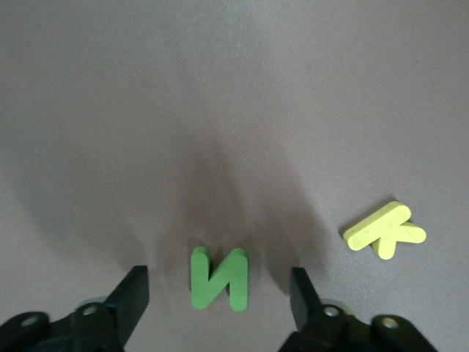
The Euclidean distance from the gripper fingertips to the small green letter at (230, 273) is 2.5 cm.
